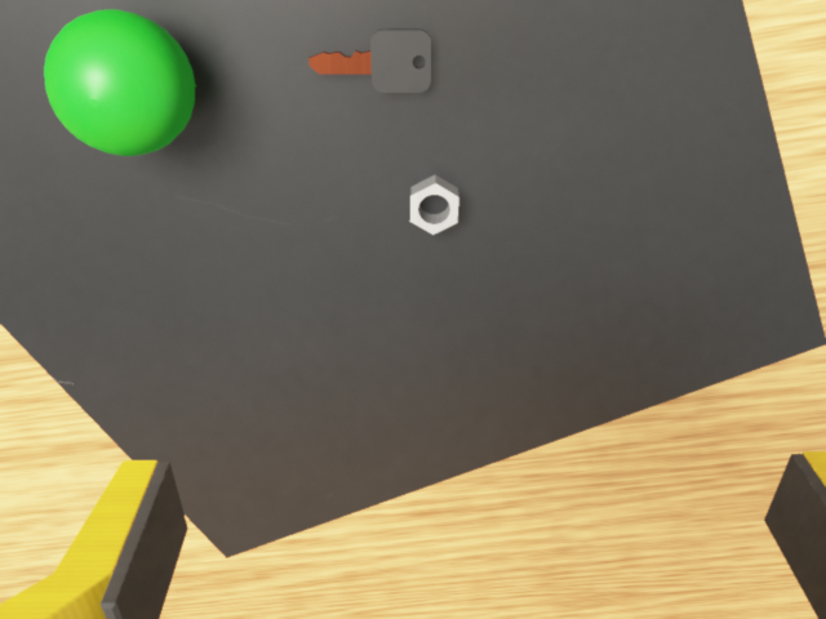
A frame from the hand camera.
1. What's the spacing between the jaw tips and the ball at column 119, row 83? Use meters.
0.148 meters
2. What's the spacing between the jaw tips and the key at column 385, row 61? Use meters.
0.155 meters
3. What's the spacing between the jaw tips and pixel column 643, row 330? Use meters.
0.187 meters
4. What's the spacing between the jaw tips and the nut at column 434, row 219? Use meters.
0.151 meters
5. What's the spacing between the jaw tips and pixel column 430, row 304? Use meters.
0.166 meters
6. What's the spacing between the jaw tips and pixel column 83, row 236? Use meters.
0.205 meters
